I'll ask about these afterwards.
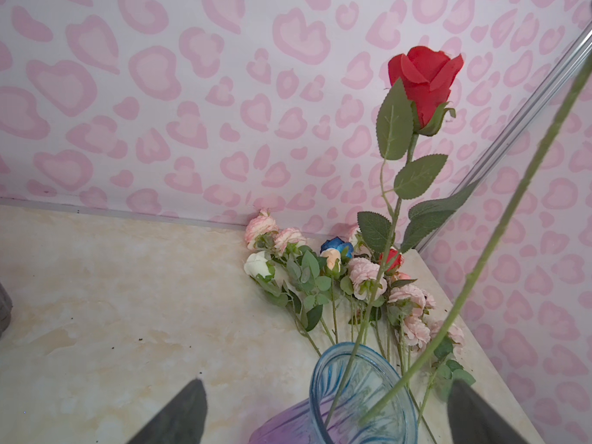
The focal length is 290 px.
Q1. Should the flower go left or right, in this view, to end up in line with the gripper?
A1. left

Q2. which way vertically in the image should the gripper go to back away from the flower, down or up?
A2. down

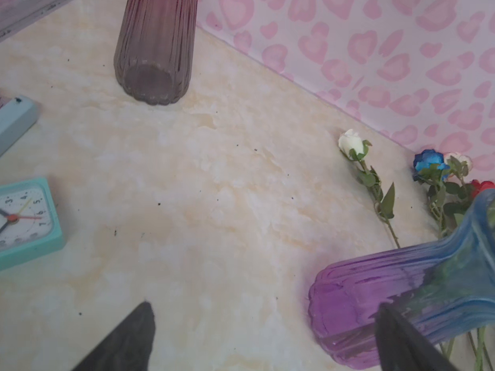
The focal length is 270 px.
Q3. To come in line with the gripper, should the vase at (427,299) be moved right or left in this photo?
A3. left

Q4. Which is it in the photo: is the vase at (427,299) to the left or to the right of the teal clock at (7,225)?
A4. right

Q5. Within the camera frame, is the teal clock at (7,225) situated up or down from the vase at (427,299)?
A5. up

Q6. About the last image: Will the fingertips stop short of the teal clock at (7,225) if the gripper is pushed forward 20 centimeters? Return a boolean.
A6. false

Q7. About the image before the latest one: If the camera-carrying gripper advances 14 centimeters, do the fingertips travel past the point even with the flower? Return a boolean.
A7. false

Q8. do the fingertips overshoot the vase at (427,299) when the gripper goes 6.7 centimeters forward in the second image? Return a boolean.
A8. false

